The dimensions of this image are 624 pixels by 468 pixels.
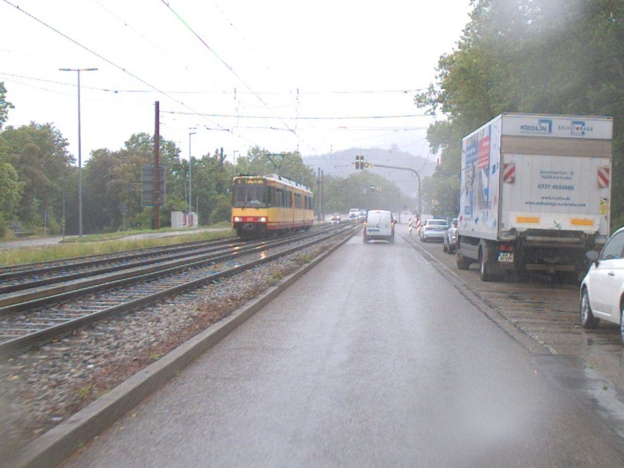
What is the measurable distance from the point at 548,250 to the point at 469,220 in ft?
17.1

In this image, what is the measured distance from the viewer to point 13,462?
567 cm

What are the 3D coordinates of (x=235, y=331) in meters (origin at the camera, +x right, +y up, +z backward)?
(-0.99, -1.21, -13.09)

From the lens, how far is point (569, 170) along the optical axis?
21.9 metres

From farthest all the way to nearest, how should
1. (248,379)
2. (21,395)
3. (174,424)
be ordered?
(248,379) > (21,395) > (174,424)

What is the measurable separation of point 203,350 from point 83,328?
86.9 inches

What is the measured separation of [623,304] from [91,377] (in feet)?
22.8

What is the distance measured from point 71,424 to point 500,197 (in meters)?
16.6

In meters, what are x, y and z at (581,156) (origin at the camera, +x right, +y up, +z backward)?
(6.04, 1.65, -21.88)

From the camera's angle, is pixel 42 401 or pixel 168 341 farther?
pixel 168 341

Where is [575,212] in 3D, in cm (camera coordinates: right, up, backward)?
(593, 46, -2194)

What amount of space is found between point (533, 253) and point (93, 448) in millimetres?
17003

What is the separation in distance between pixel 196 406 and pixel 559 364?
1532 cm

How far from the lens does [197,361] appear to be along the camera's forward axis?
34.1 feet

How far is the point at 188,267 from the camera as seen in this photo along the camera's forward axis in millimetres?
27040

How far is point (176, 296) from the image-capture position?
18.0 metres

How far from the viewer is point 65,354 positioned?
10.4 meters

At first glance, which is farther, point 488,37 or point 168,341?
point 488,37

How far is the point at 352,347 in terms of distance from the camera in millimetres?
11650

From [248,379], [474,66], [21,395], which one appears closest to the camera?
[21,395]

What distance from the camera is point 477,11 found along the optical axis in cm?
4823

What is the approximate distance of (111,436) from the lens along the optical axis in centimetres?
691

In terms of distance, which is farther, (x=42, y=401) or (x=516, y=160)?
(x=516, y=160)
